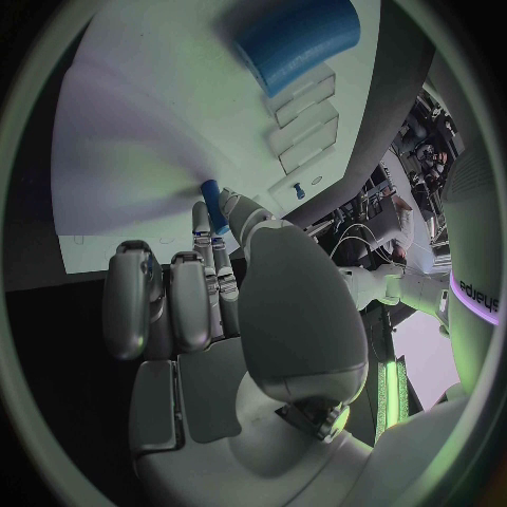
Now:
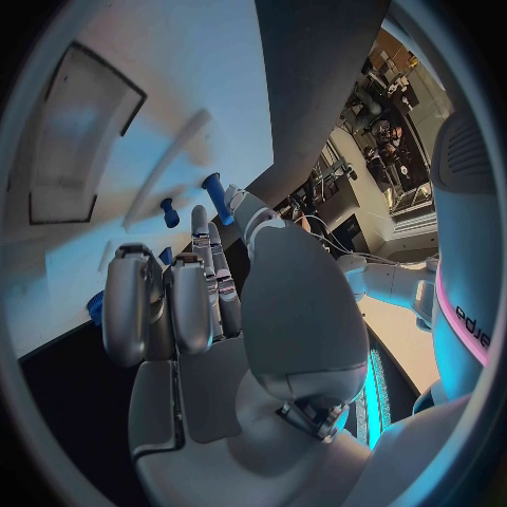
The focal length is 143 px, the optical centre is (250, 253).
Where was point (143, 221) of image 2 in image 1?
[281, 190]
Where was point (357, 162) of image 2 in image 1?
[402, 185]
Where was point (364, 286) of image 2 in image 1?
[399, 292]
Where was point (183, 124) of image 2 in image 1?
[324, 149]
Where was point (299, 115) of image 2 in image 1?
[364, 150]
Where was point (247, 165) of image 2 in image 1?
[331, 176]
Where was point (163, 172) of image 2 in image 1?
[307, 168]
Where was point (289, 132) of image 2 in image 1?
[356, 159]
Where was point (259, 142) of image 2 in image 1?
[342, 163]
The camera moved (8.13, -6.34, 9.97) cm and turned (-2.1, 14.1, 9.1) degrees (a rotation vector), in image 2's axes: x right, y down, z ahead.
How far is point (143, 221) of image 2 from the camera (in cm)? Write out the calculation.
Match in image 1: (281, 190)
Lens distortion: too large to triangulate
Depth by eye ≈ 10.8 cm
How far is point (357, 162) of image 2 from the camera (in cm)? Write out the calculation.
Match in image 1: (402, 185)
Lens distortion: too large to triangulate
Depth by eye ≈ 215.3 cm
